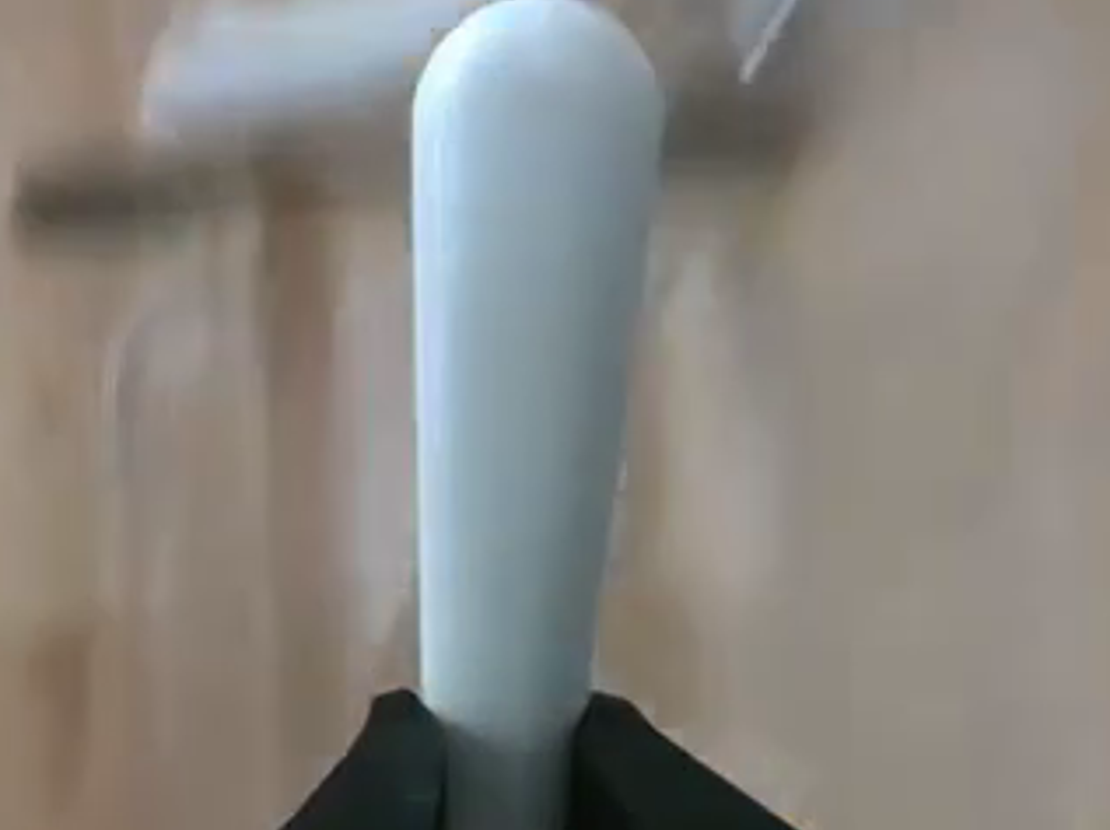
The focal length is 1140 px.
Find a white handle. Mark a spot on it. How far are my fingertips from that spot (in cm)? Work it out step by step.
Where the fingertips would meet: at (515, 754), depth ~ 11.0 cm
White handle: at (537, 113), depth ~ 7.5 cm
Forward = object depth - fingertip depth = 7.5 - 11.0 = -3.5 cm
Right of the fingertips ~ -0.2 cm
Down from the fingertips ~ -4.8 cm
Straight-line distance = sqrt(forward**2 + right**2 + down**2) = sqrt((-3.5)**2 + (-0.2)**2 + (-4.8)**2) = 5.9 cm
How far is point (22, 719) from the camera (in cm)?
24.9
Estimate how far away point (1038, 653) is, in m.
0.235
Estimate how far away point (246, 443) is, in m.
0.247
